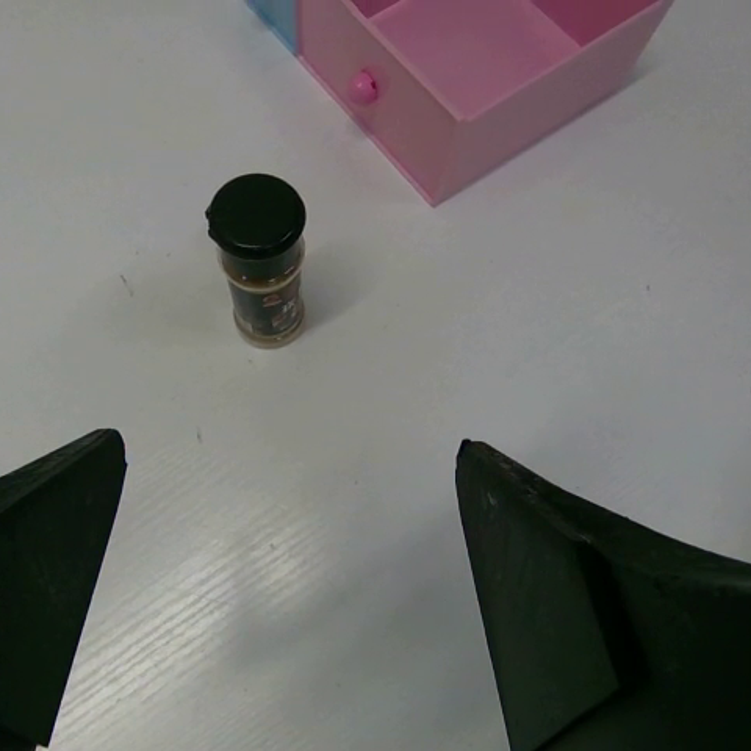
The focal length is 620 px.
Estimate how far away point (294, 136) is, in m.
0.39
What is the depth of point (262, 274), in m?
0.27
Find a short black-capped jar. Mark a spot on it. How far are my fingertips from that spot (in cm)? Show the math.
Where the fingertips would meet: pixel (286, 450), depth ≈ 14.9 cm
Short black-capped jar: pixel (257, 218), depth ≈ 25.2 cm
Ahead = object depth - fingertip depth = 25.2 - 14.9 = 10.3 cm
Right of the fingertips ≈ -1.6 cm
Down from the fingertips ≈ -8.4 cm
Straight-line distance = sqrt(ahead^2 + right^2 + down^2) = sqrt(10.3^2 + (-1.6)^2 + (-8.4)^2) = 13.4 cm
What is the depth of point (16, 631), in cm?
9.7
